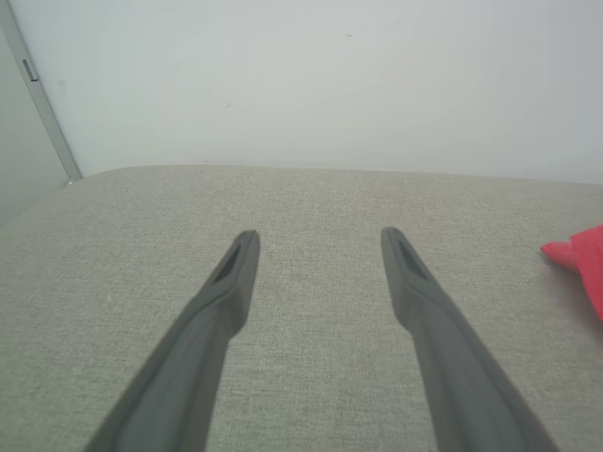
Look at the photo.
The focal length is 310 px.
is the spot at (525, 316) more distant from the lens than the spot at (505, 134) no
Guess how far the spot at (358, 41) is from the lens. Use a full sentence. The camera sees the spot at (358, 41) at a depth of 47.9 cm.
Which is farther out, the spot at (312, 74) or the spot at (117, 311)? Use a full sentence. As for the spot at (312, 74) and the spot at (117, 311), the farther away is the spot at (312, 74).
The spot at (131, 154): less than 30 cm from camera? no
I want to know how far the spot at (527, 110) is from the camera. Use a full sentence. Along the camera's viewing axis, the spot at (527, 110) is 49.7 cm out.
Tell me the distance between the spot at (117, 311) and the spot at (527, 110). Use a full sentence. From the spot at (117, 311) to the spot at (527, 110) it is 65.1 cm.
Please compute the straight-line distance between the spot at (131, 154) and the spot at (525, 316). Use a full sentence. The estimated distance from the spot at (525, 316) to the spot at (131, 154) is 70.7 cm.
